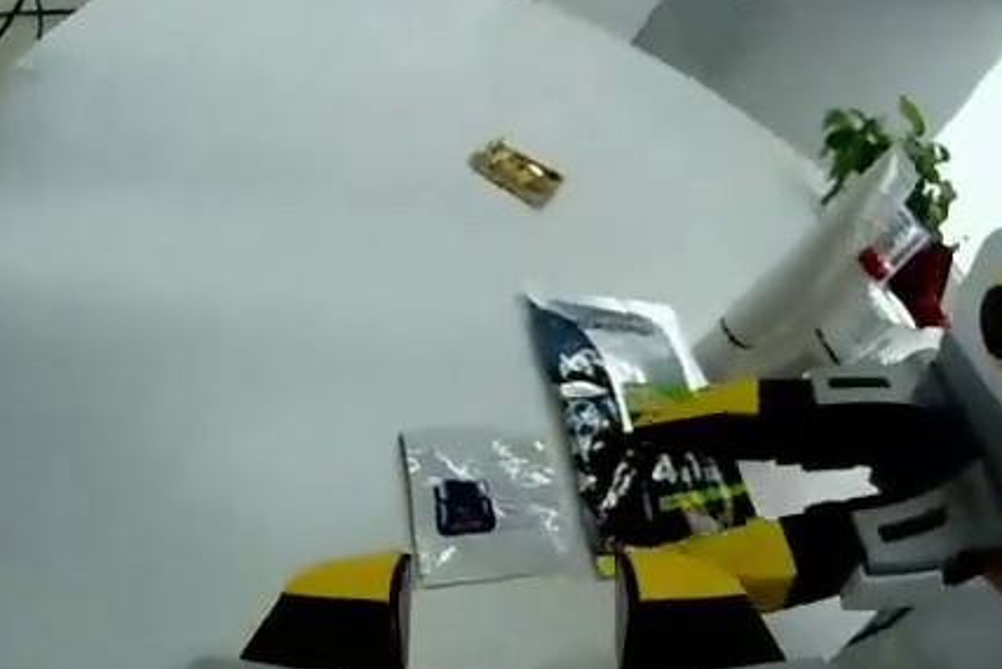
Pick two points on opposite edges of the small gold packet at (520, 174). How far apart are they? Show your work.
Physical size ≈ 6.3 cm
Edges: (480, 150), (552, 194)
Size in the image = √((552 − 480)² + (194 − 150)²) = 84 px
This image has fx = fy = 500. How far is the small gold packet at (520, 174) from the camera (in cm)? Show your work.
Depth = focal length × physical size / size in the image = 500 × 6.3 / 84 = 37.5 cm
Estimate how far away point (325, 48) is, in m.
0.364
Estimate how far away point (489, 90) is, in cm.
44.5
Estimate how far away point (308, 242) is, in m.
0.226
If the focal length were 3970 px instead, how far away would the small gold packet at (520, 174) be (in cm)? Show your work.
Depth = focal length × physical size / size in the image = 3970 × 6.3 / 84 = 297.8 cm
